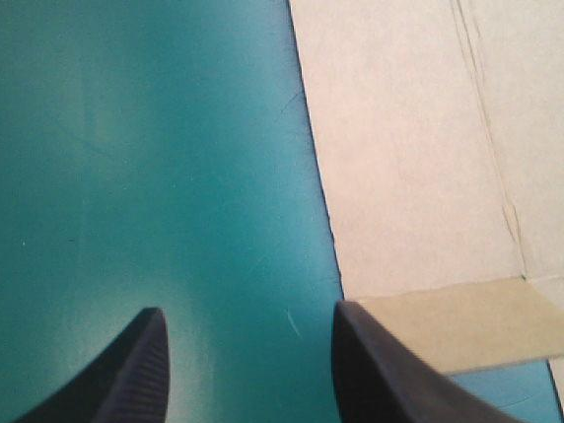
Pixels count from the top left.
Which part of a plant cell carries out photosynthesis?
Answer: The chloroplast
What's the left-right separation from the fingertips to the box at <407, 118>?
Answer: Right 9.9 cm
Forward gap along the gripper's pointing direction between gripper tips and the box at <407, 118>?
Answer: Around 19.5 cm
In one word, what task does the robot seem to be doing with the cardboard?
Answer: Folding
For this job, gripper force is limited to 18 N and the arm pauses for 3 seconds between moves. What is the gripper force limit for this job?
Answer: The gripper force is limited to 18 N.
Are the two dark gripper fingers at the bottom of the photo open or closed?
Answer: Open, with a gap between
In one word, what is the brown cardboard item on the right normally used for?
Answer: Packaging
